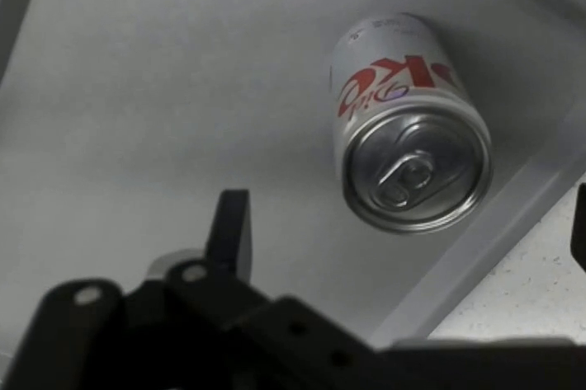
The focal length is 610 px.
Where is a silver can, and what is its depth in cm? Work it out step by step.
Position in the image: (413, 143)
Endpoints: (335, 128), (481, 118)
Size in the image = sqrt((481 - 335)^2 + (128 - 118)^2) = 146 px
Physical size ≈ 5.2 cm
Distance = focal length * physical size / size in the image = 610 * 5.2 / 146 = 21.7 cm
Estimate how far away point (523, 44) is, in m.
0.30
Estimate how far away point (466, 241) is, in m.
0.36
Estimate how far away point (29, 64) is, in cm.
31.9
